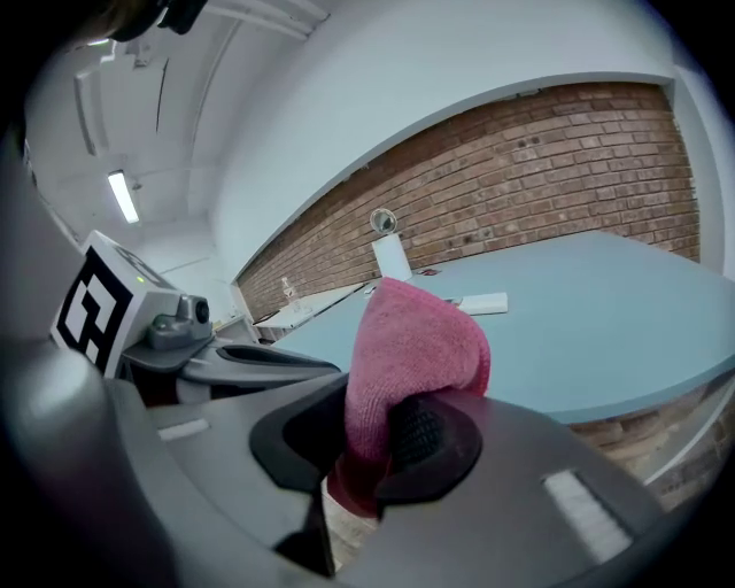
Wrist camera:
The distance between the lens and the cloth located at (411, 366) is 80 mm.
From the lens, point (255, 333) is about 3135 mm away.
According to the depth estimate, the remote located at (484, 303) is 292 mm from the camera.
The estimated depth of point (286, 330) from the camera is 815 mm.
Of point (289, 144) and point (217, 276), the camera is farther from point (217, 276).
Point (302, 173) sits 990 mm from the camera.
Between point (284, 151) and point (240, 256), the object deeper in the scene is point (240, 256).
